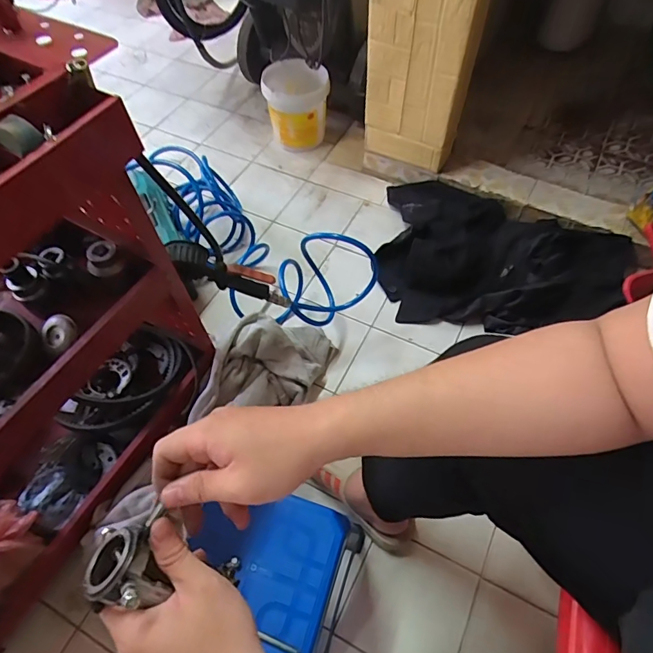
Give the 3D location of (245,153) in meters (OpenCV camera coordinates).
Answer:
(-0.275, -0.588, 1.533)

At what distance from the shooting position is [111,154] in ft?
1.732

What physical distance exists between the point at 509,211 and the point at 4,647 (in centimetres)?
149.5

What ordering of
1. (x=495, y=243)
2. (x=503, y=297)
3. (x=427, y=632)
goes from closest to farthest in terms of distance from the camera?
(x=427, y=632) < (x=503, y=297) < (x=495, y=243)

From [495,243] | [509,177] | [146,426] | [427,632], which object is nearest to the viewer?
[427,632]

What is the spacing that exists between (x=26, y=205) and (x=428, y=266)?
2.783 feet

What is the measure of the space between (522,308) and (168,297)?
789mm

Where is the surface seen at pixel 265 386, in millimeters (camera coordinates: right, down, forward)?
(-126, 123, 934)

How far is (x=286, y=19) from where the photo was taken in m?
1.340

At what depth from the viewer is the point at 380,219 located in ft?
4.355

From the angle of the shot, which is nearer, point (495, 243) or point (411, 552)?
point (411, 552)

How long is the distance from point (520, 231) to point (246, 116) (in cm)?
105.3

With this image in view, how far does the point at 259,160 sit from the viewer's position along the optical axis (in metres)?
1.491

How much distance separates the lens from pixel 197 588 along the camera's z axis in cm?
32.1

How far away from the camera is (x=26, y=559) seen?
2.469ft

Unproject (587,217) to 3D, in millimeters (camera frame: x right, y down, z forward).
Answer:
(727, -302, 1256)

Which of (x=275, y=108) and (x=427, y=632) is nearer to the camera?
(x=427, y=632)

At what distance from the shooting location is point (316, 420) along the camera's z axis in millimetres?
340

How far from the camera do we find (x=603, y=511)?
1.177ft

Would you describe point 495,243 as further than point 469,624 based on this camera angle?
Yes

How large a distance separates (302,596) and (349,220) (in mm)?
1009

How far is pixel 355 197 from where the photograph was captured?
4.542ft

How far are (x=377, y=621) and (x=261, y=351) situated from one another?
1.786 feet
